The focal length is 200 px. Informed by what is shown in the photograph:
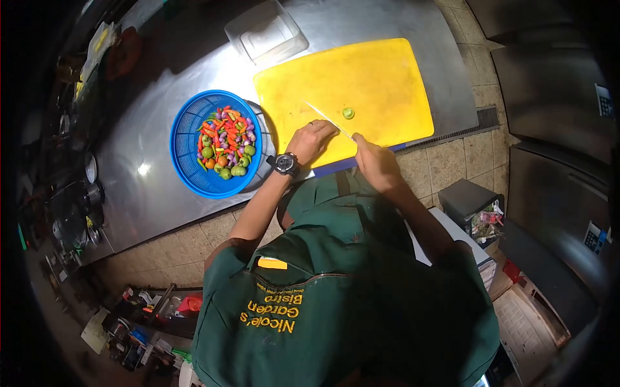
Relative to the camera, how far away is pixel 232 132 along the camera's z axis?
0.479 metres

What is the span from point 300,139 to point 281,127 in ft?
0.340

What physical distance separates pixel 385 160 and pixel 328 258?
23.5 cm

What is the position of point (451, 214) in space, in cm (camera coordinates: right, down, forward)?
(97.1, 15.9, 124.4)

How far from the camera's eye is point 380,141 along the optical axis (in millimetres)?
501

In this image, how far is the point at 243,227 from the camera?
1.228 feet

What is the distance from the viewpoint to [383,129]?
48.9 cm

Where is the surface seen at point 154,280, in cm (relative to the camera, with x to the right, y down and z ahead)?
(-241.3, 126.5, 187.2)

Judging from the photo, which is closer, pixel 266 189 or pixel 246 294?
pixel 246 294

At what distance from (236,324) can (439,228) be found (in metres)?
0.411

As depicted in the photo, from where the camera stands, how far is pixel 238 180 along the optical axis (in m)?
0.499

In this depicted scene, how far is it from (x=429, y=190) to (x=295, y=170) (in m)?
1.324

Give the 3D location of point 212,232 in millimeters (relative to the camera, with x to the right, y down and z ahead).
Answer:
(-983, 355, 1568)

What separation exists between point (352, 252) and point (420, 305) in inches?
4.60

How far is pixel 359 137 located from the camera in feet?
1.353

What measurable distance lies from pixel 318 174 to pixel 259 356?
1.490 feet

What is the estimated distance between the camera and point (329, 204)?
1.209 ft

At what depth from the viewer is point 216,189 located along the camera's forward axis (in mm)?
485

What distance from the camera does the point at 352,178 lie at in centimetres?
48.5
